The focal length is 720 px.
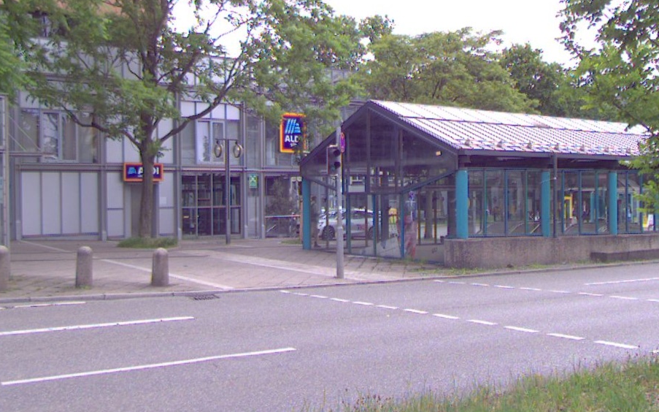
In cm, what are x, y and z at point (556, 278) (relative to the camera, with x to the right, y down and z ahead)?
(478, 147, 1522)

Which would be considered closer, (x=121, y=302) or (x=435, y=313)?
(x=435, y=313)

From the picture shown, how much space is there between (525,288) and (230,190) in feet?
71.3

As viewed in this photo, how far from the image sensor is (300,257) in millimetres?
19818

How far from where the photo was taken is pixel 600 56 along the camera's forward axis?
4.86 metres

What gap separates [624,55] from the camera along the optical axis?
219 inches

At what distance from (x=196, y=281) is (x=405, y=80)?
79.2 ft

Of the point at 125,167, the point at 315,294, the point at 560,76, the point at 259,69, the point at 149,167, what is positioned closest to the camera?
the point at 560,76

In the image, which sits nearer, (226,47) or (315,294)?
(315,294)

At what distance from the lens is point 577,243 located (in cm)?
2162

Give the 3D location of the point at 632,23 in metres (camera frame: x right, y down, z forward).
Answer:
(1.85, -1.07, 4.38)

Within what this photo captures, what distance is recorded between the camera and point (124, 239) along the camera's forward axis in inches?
984

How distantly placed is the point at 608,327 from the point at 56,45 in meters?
20.9

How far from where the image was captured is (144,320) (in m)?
9.74

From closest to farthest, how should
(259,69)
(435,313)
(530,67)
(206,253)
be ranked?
1. (435,313)
2. (206,253)
3. (259,69)
4. (530,67)

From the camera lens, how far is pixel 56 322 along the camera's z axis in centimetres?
946

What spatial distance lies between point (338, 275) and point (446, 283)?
8.35ft

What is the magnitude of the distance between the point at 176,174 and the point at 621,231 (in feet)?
59.7

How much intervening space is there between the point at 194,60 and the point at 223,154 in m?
3.74

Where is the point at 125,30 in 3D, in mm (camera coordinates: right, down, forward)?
(-6855, -5664, 24049)

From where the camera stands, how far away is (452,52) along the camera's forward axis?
1227 inches

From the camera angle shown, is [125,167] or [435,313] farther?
[125,167]

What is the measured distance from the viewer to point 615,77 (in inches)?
191
